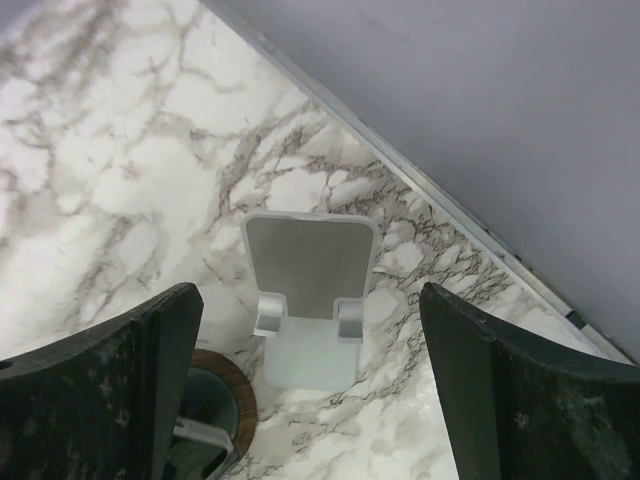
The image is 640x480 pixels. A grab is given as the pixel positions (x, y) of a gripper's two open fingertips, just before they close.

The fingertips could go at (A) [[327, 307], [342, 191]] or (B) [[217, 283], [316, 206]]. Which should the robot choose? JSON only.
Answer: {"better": "A", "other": "slips"}

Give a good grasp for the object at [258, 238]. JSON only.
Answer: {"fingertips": [[245, 367], [280, 195]]}

